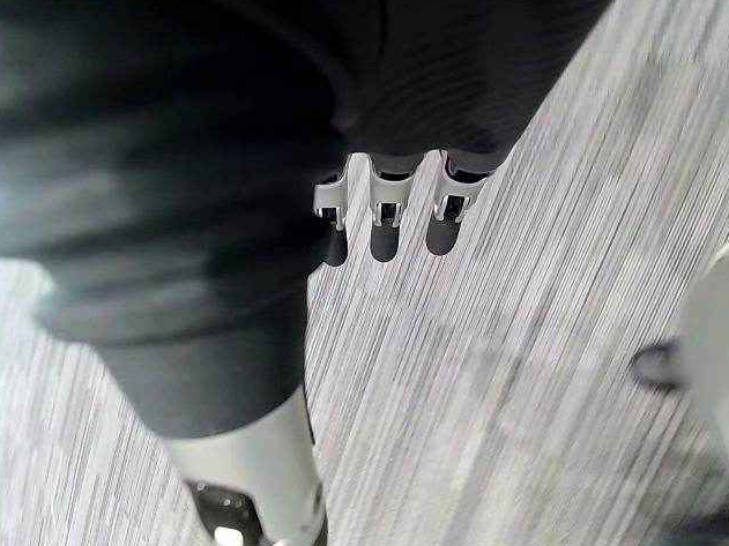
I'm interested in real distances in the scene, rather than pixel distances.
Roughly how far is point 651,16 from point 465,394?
1.934ft

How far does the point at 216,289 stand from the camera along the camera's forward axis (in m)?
0.05

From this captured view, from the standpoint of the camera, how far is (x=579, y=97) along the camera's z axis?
1.650 feet

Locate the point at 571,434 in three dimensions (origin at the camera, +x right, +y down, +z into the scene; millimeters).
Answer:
(322, 253, 541)

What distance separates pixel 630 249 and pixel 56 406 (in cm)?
165.7

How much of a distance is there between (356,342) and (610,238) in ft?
1.38

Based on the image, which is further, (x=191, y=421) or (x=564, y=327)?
(x=564, y=327)

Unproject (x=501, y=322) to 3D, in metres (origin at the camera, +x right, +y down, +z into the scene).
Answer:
(0.213, 0.077, 0.541)

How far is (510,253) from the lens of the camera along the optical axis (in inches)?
21.03

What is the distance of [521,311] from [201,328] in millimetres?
551

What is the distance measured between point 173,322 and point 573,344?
59.6 centimetres

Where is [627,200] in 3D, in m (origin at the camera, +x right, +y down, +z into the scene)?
(0.375, -0.103, 0.507)

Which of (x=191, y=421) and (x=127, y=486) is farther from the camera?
(x=127, y=486)

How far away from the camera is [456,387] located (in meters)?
0.56

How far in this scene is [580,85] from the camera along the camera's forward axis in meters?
0.50

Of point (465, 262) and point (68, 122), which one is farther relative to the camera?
point (465, 262)

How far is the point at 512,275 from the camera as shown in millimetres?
534

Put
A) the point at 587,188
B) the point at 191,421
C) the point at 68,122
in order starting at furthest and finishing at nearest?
the point at 587,188 > the point at 191,421 > the point at 68,122

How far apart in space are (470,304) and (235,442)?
1.718ft

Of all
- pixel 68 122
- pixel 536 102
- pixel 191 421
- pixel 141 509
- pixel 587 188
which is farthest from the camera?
pixel 141 509

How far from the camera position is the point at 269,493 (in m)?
0.07

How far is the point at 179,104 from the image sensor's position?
0.137 feet

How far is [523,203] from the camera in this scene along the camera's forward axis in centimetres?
52.8
